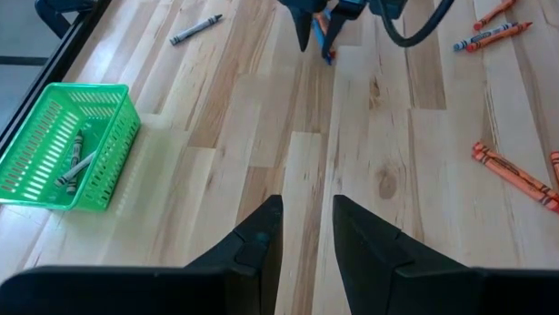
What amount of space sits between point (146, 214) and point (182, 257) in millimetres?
67

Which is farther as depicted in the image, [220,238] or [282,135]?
[282,135]

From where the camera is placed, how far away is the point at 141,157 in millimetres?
364

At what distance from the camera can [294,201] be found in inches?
12.25

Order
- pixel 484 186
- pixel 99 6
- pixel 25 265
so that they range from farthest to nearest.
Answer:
1. pixel 99 6
2. pixel 25 265
3. pixel 484 186

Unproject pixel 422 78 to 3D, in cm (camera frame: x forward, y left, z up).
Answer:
(36.2, -17.7, 9.8)

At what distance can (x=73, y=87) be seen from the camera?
0.357m

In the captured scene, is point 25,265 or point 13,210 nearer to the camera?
point 25,265

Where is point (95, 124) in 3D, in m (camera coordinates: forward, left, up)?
(0.394, 0.245, 0.044)

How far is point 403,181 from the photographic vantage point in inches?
12.00

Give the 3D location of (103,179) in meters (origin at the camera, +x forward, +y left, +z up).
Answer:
(0.324, 0.194, -0.025)

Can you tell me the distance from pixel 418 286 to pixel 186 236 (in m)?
0.292

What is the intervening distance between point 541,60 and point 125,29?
594 millimetres

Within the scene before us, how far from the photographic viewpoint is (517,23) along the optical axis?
1.250 feet

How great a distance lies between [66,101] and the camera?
37.5 centimetres

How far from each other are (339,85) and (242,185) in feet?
0.579

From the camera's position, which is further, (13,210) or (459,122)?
(13,210)

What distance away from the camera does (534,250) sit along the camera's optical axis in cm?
25.9

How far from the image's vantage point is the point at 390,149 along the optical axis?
0.324m

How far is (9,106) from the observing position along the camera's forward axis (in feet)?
5.585

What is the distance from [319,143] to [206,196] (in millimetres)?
140

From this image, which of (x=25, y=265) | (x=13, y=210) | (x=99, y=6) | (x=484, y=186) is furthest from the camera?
(x=99, y=6)
